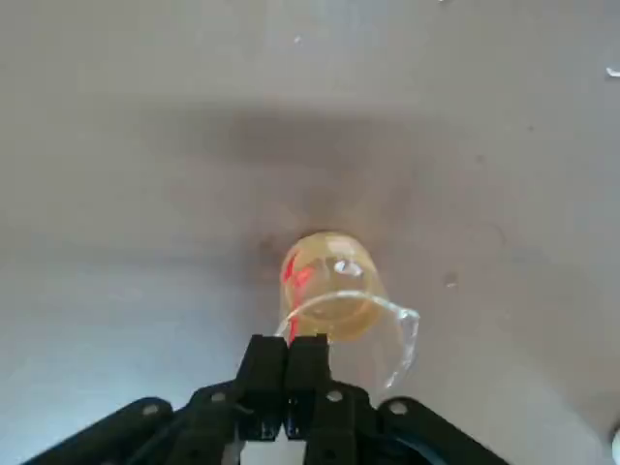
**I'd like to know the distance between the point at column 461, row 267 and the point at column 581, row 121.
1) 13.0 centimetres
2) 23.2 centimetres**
1

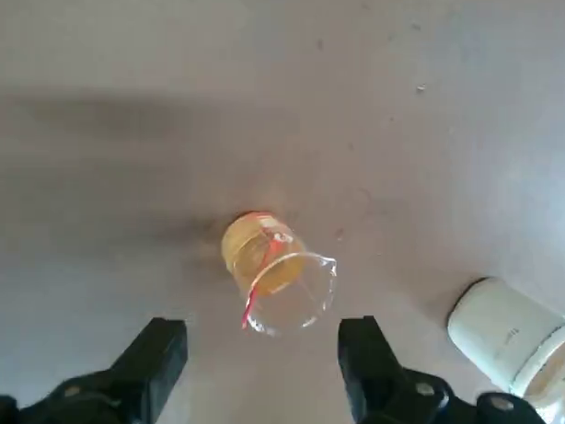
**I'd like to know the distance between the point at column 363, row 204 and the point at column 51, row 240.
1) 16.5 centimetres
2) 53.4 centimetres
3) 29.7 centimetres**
3

